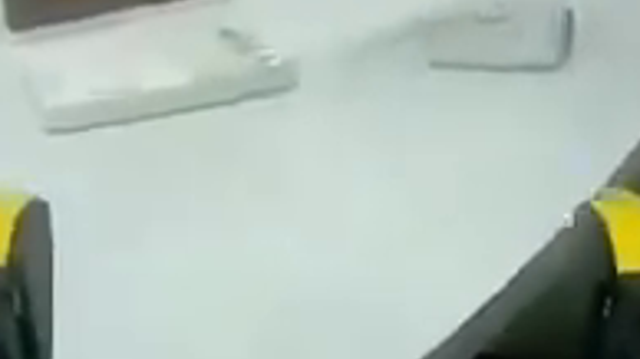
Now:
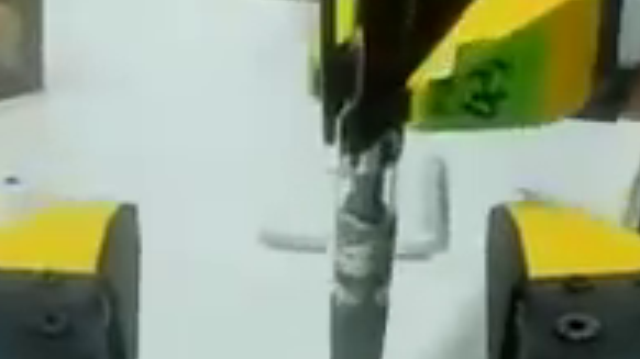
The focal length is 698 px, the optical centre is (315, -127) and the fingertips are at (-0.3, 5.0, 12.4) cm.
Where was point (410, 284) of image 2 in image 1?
[541, 85]
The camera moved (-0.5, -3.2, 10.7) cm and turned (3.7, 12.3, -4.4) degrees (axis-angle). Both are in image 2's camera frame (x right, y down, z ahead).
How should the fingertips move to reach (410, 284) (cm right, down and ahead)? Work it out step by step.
In image 1: (541, 85)
Lens distortion: too large to triangulate
Estimated depth ≈ 26.7 cm
Right of the camera ≈ 4.2 cm
Down from the camera ≈ 18.1 cm
Offset = (right, down, depth) - fingertips = (4.2, 18.1, 26.7) - (-0.3, 5.0, 12.4) = (4.5, 13.1, 14.3) cm
Between the fingers? no
